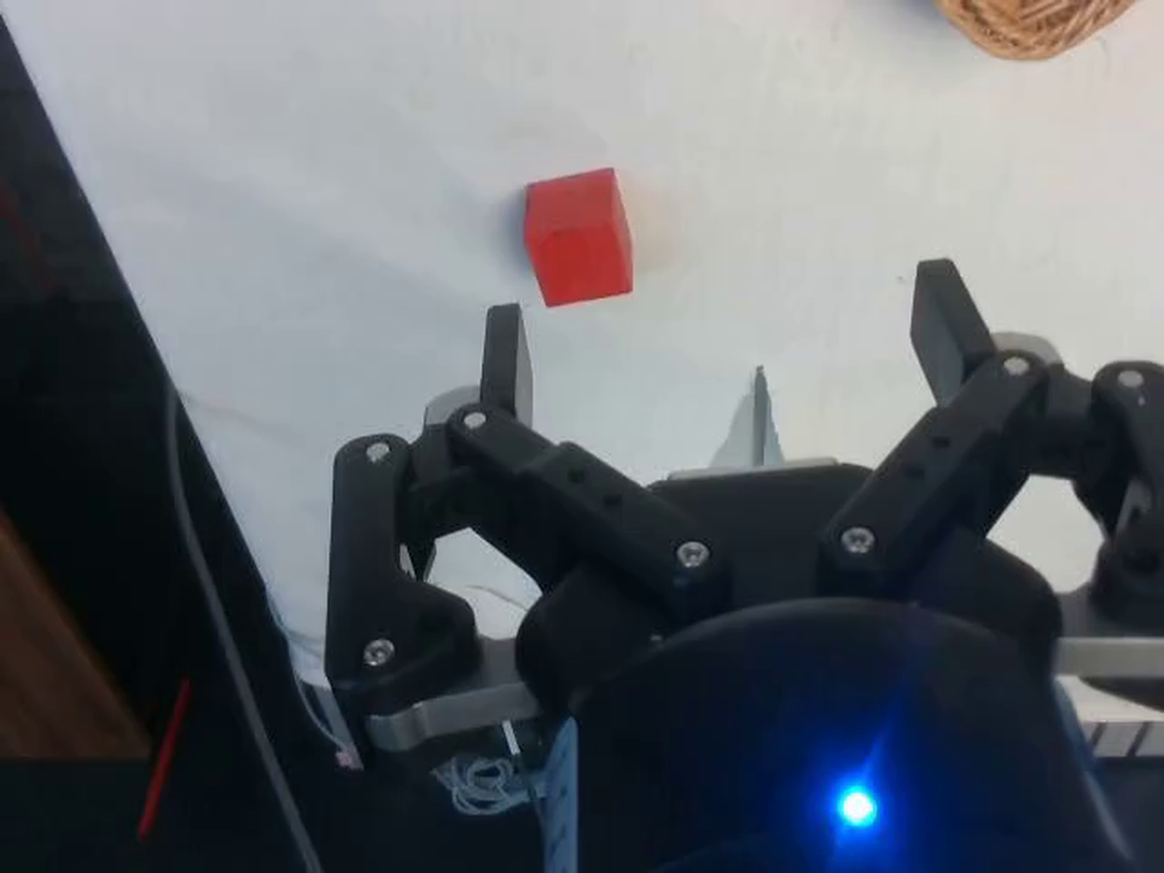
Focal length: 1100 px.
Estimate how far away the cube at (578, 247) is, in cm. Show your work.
Real size ≈ 6.8 cm
Opposite edges: (564, 177), (589, 300)
Apparent size = √((589 − 564)² + (300 − 177)²) = 126 px
Depth = focal length × real size ÷ apparent size = 1100 × 6.8 ÷ 126 = 59.4 cm
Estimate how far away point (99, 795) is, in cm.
112.0
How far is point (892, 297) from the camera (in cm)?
65.9
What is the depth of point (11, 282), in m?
1.604
